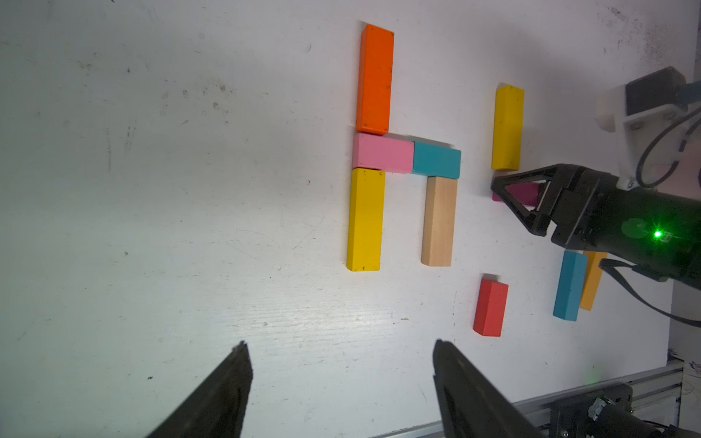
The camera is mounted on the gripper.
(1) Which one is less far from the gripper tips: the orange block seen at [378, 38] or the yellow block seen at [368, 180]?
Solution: yellow block
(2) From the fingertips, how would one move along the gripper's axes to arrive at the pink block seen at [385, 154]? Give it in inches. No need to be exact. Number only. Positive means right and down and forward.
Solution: +1, -1, +7
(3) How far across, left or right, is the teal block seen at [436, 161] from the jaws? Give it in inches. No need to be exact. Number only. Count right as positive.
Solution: +4
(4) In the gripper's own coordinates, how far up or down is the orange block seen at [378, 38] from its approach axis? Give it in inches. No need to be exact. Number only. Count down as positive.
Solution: -5
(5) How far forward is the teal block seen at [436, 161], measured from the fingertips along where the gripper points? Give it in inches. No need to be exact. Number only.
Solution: 7
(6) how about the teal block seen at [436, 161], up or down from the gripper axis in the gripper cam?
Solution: up
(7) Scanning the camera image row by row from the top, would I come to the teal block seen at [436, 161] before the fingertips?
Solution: yes
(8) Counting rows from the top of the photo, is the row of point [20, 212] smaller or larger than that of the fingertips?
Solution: smaller
